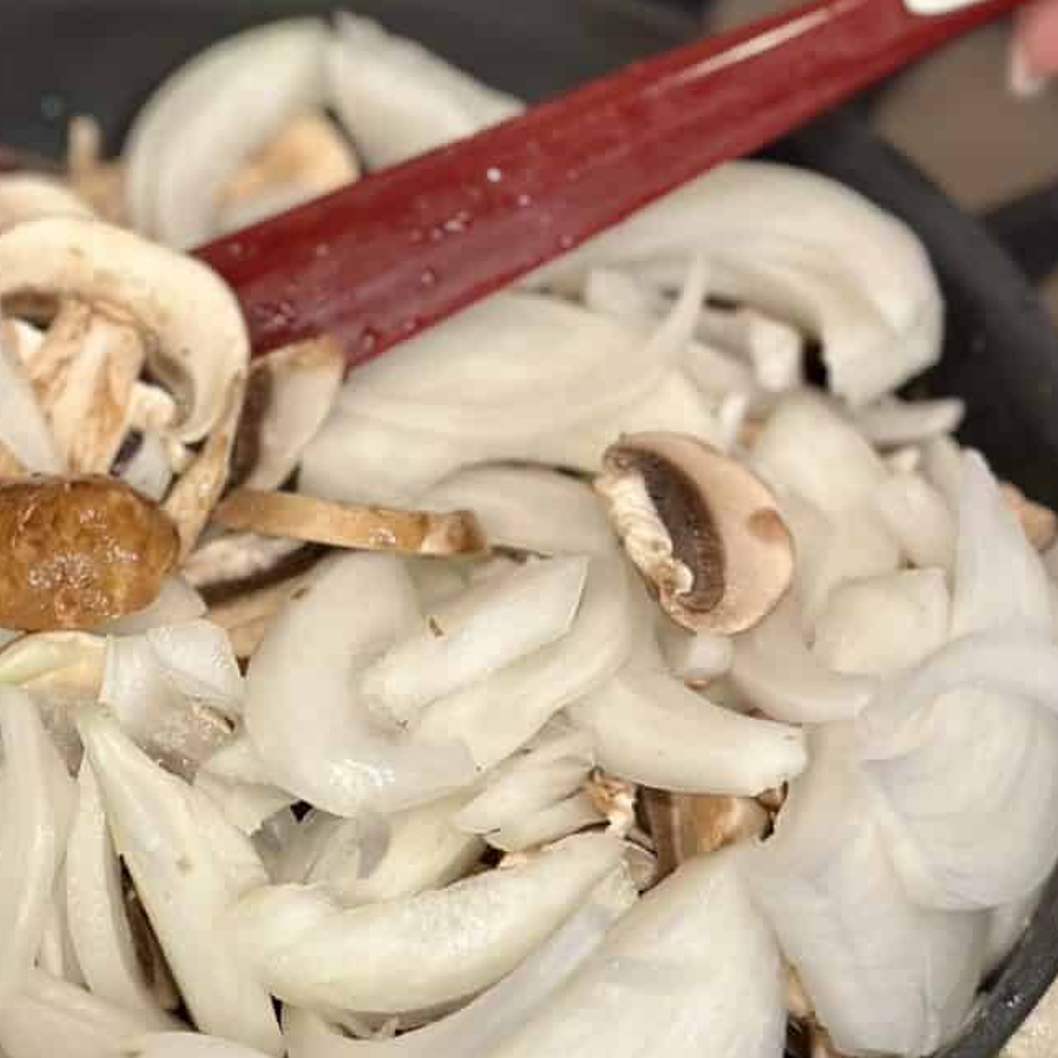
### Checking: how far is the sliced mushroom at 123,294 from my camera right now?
0.483 m

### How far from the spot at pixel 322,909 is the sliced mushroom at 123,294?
0.116 m

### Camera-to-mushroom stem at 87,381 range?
0.479 m

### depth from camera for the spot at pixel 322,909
0.424 m

